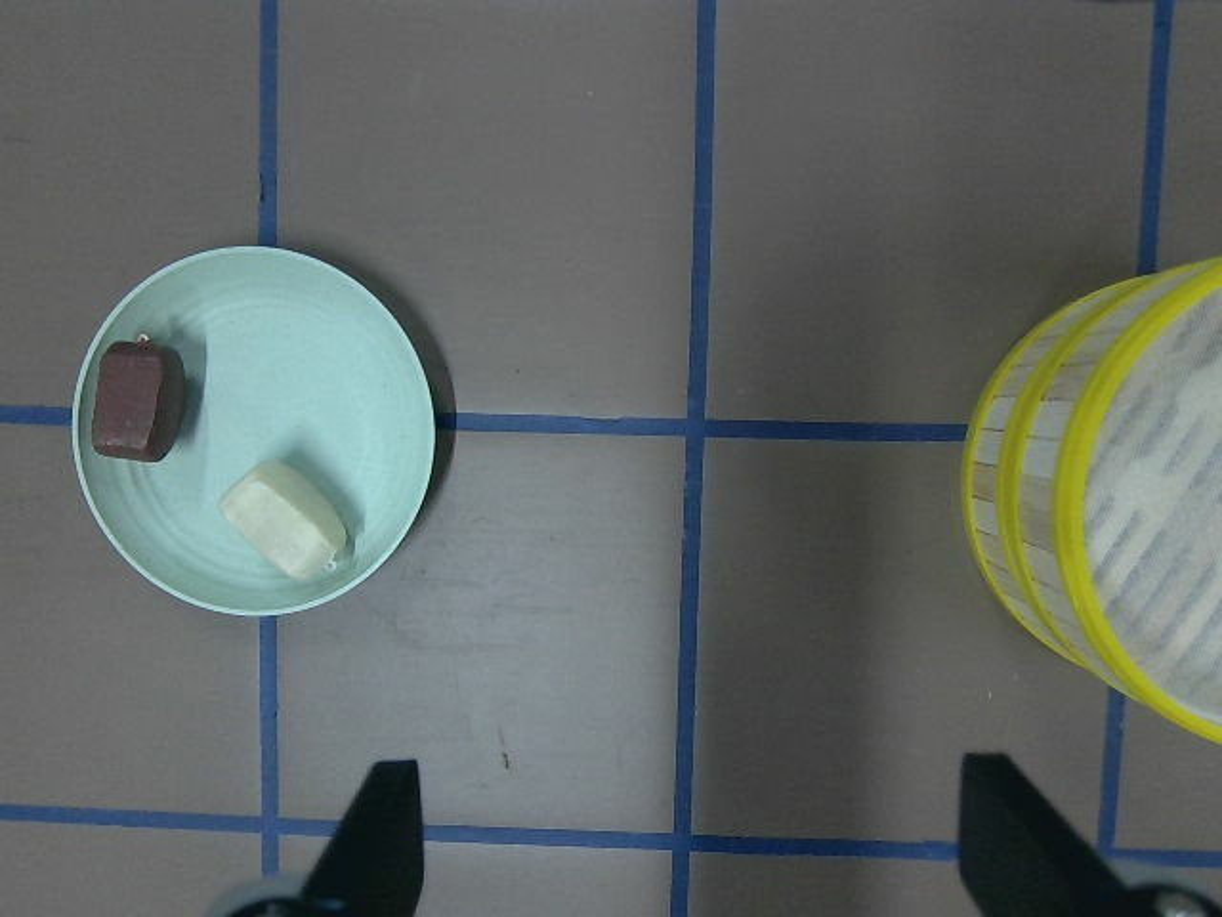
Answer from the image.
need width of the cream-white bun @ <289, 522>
The cream-white bun @ <289, 522> has a width of 4.4 centimeters.
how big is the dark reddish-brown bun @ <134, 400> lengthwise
The longest measurement of the dark reddish-brown bun @ <134, 400> is around 6.2 centimeters.
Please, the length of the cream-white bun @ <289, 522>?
From one end to the other, the cream-white bun @ <289, 522> is roughly 6.5 centimeters.
